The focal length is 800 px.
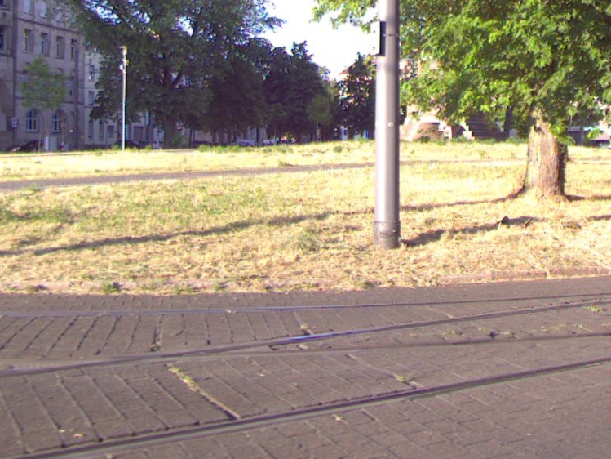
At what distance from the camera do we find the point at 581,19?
11424 mm

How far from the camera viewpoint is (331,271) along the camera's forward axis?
8127 millimetres

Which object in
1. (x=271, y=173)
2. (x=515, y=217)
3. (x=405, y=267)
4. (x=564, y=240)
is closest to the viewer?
(x=405, y=267)

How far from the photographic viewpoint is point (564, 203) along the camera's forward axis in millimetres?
12746

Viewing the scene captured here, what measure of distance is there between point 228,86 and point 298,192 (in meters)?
52.4

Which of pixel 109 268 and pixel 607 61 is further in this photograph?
pixel 607 61

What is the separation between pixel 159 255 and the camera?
8.47 m

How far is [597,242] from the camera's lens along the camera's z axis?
9.67m

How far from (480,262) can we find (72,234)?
492cm

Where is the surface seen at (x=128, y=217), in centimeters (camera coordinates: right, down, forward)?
(-243, -17, 1118)

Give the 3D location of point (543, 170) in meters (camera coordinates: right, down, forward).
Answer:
(4.04, -0.96, 13.53)

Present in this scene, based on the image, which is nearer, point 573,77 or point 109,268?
point 109,268

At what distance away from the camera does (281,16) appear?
65.0m

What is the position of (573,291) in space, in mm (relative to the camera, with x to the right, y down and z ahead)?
(2530, 555, 7661)

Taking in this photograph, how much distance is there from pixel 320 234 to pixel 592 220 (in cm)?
413

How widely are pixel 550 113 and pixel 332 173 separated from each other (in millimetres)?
8316

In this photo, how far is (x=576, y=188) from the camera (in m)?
16.3

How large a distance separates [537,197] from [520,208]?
4.08ft

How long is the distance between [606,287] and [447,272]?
1.55 meters

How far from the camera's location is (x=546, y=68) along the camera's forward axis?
43.3 ft

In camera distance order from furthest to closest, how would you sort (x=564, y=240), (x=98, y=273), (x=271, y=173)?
1. (x=271, y=173)
2. (x=564, y=240)
3. (x=98, y=273)

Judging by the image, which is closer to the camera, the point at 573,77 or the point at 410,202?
the point at 573,77

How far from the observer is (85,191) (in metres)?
14.2
